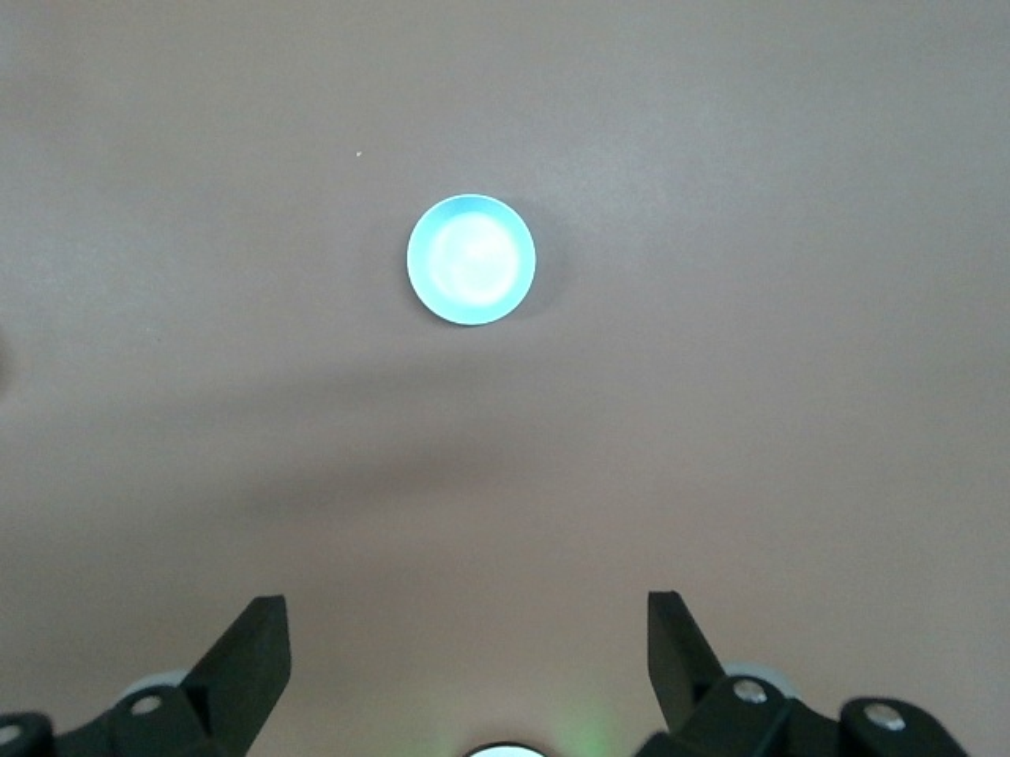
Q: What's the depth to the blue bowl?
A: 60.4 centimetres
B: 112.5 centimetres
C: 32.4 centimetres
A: A
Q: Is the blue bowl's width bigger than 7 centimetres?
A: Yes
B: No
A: A
